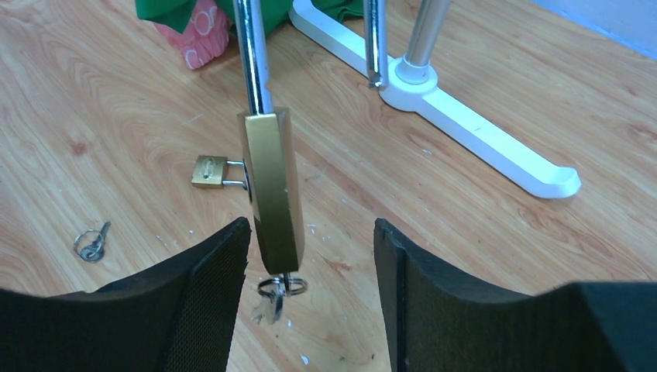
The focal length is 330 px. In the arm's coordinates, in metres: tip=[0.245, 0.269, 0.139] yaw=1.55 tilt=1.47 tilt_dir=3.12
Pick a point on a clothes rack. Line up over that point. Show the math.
Clothes rack: pixel (479, 139)
Spot straight below the gripper: (305, 302)
Gap right in the image ~ 0.160 m
Gap up in the image ~ 0.146 m
Image right, in the arm's axes = (cos(yaw), sin(yaw)) = (cos(1.55), sin(1.55)) = (0.021, 1.000)
Image up, in the arm's axes = (-sin(yaw), cos(yaw)) = (-1.000, 0.021)
Move = gap right * image right + gap up * image up = 0.160 * (0.021, 1.000) + 0.146 * (-1.000, 0.021) = (-0.143, 0.163) m
Target = tip + move = (0.245, 0.269) + (-0.143, 0.163) = (0.102, 0.432) m
Length of the move = sqrt((-0.143)**2 + 0.163**2) = 0.217 m
Lined up before moving (within 0.02 m)? 0.217 >= 0.02, so no
